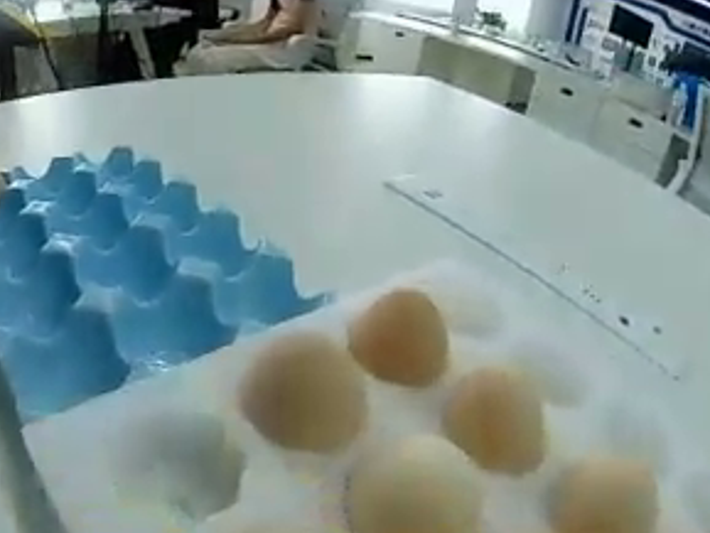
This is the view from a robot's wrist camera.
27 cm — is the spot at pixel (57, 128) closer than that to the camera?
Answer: Nope.
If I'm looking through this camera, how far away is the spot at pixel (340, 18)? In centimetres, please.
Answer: 227.6
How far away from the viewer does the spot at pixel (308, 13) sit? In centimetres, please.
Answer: 210.1
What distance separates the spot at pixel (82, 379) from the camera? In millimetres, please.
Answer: 172
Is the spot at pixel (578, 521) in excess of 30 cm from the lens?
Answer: Nope.
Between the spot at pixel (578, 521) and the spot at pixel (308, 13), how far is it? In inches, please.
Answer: 91.1
